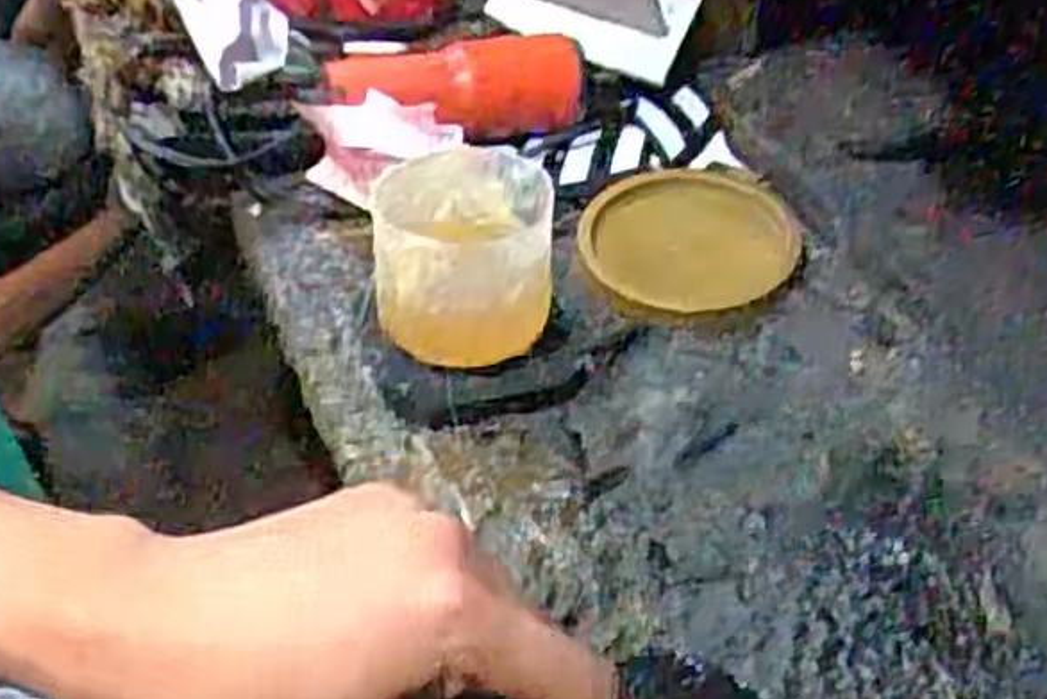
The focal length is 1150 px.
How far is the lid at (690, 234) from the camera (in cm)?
51.4
